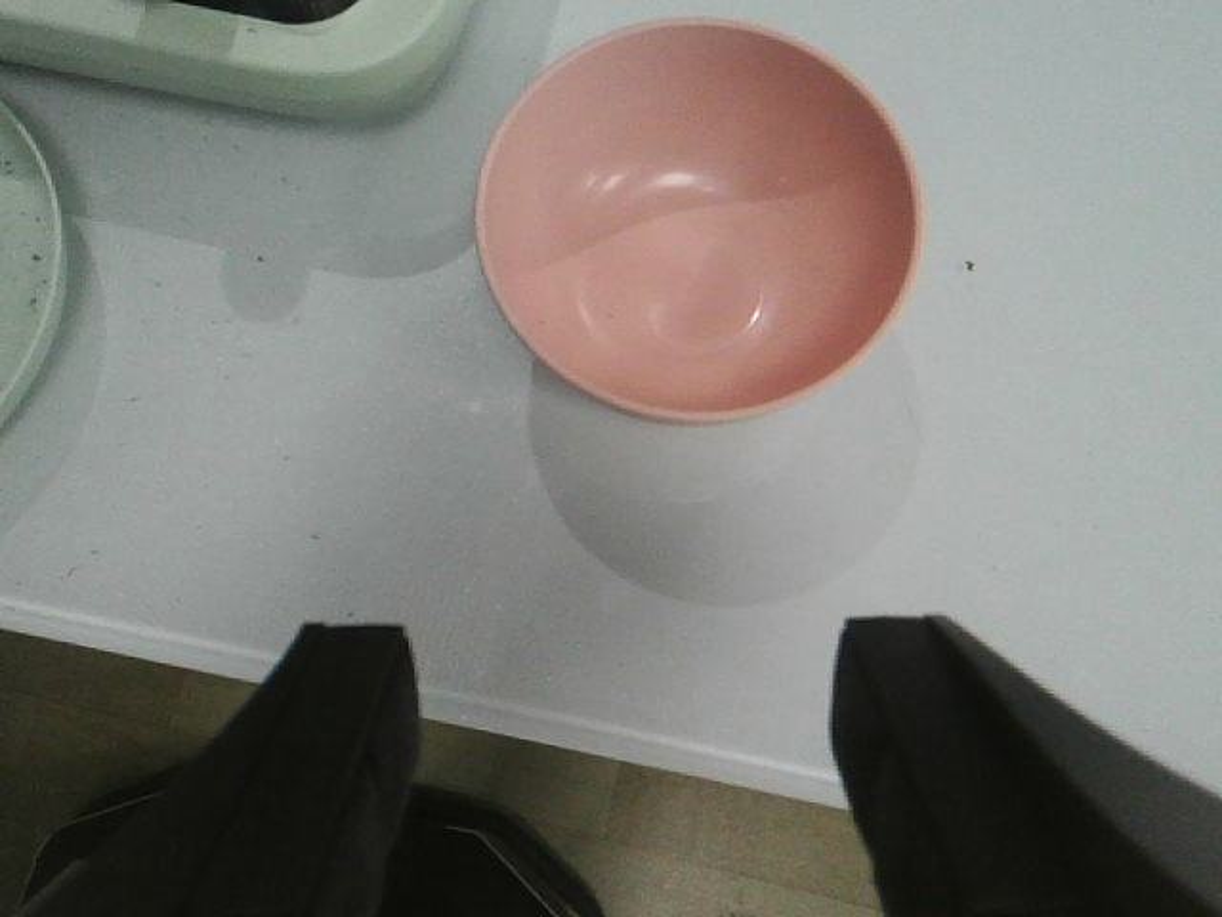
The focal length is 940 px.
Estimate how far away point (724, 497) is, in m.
0.320
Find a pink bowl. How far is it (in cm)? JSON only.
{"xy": [697, 211], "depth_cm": 32.5}
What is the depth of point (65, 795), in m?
1.040
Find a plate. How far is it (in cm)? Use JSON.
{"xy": [31, 224], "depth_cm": 34.6}
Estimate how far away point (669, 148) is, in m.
0.319
